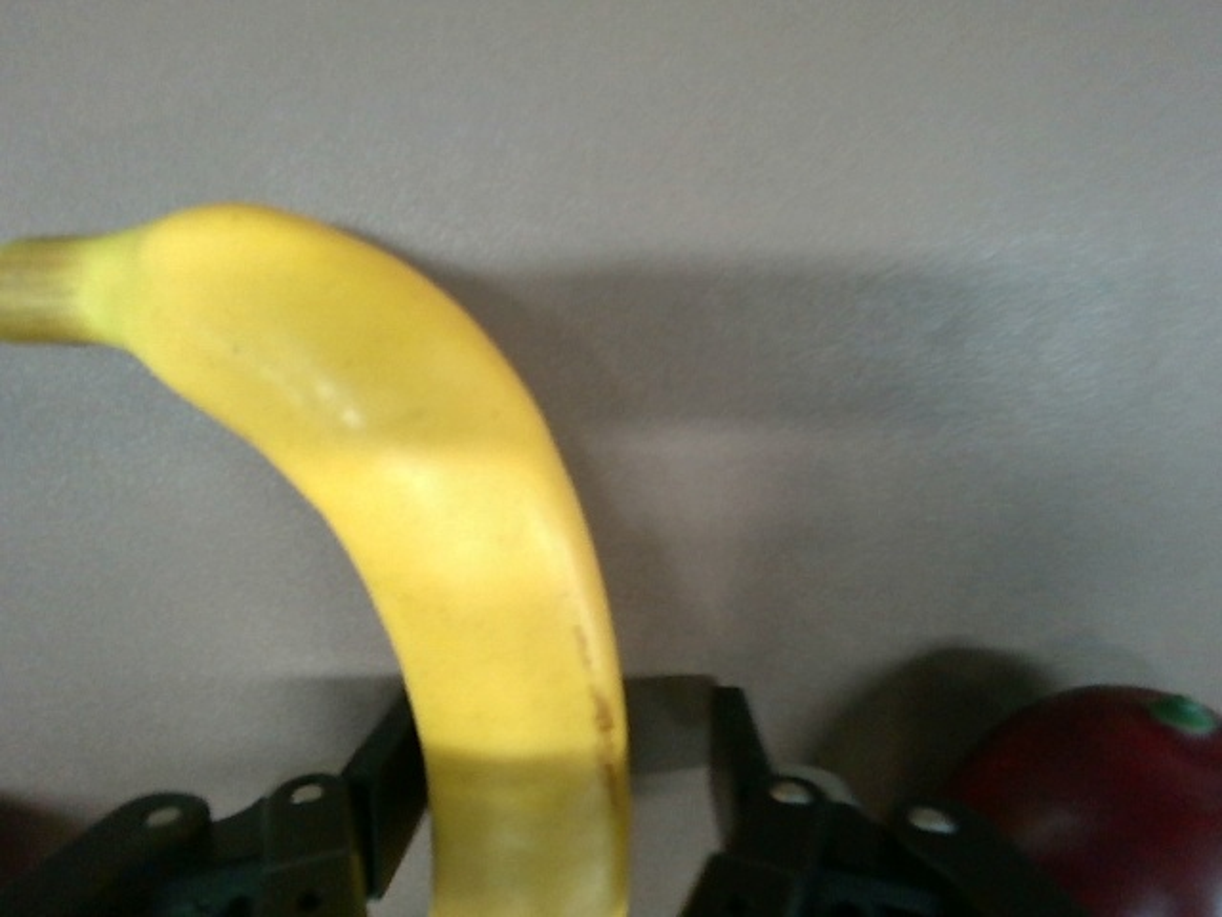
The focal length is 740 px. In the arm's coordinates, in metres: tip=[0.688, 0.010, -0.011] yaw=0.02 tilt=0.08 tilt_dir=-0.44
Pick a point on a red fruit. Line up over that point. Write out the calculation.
Red fruit: at (1100, 778)
Going straight down, the gripper lands at: (570, 746)
Error right in the image ~ 0.089 m
Error up in the image ~ 0.012 m, ignoring height (the point only appears below the landing spot because of the viewpoint)
Image right, in the arm's axes = (cos(yaw), sin(yaw)) = (cos(0.02), sin(0.02)) = (1.000, 0.020)
Image up, in the arm's axes = (-sin(yaw), cos(yaw)) = (-0.020, 1.000)
Move = error right * image right + error up * image up = 0.089 * (1.000, 0.020) + 0.012 * (-0.020, 1.000) = (0.089, 0.014) m
Target = tip + move = (0.688, 0.010) + (0.089, 0.014) = (0.777, 0.024) m
Length of the move = sqrt(0.089**2 + 0.014**2) = 0.090 m
Lined up to begin with (within 0.02 m)? 0.090 >= 0.02, so no
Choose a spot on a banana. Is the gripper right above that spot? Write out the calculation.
Banana: at (287, 325)
Going straight down, the gripper lands at: (570, 746)
Error right in the image ~ -0.039 m
Error up in the image ~ 0.090 m
Image right, in the arm's axes = (cos(yaw), sin(yaw)) = (cos(0.02), sin(0.02)) = (1.000, 0.020)
Image up, in the arm's axes = (-sin(yaw), cos(yaw)) = (-0.020, 1.000)
Move = error right * image right + error up * image up = -0.039 * (1.000, 0.020) + 0.090 * (-0.020, 1.000) = (-0.041, 0.089) m
Target = tip + move = (0.688, 0.010) + (-0.041, 0.089) = (0.647, 0.099) m
Length of the move = sqrt((-0.041)**2 + 0.089**2) = 0.098 m
Lined up (within 0.02 m)? 0.098 >= 0.02, so no
